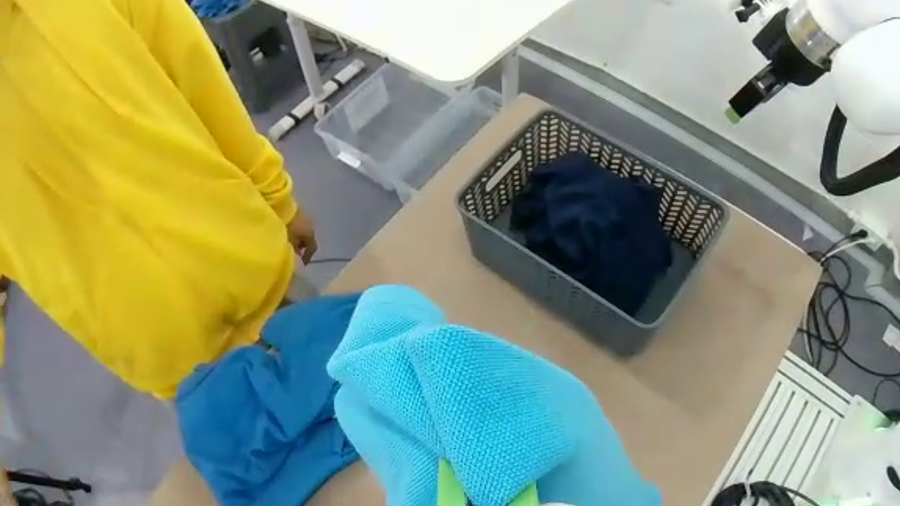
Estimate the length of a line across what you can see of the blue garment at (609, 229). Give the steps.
Real size ≈ 22.6 cm
Opposite edges: (530, 178), (667, 267)
Size in the image = √((667 − 530)² + (267 − 178)²) = 163 px
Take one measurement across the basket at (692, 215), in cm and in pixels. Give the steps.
Real size ≈ 32.8 cm
Opposite edges: (489, 162), (684, 288)
Size in the image = √((684 − 489)² + (288 − 162)²) = 232 px
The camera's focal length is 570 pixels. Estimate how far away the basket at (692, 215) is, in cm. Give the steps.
Distance = focal length × real size / size in the image = 570 × 32.8 / 232 = 80.6 cm
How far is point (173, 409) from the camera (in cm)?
163.5
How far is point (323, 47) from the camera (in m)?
2.278
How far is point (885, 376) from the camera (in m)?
1.612
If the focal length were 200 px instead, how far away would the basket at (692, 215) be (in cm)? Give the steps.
Distance = focal length × real size / size in the image = 200 × 32.8 / 232 = 28.3 cm
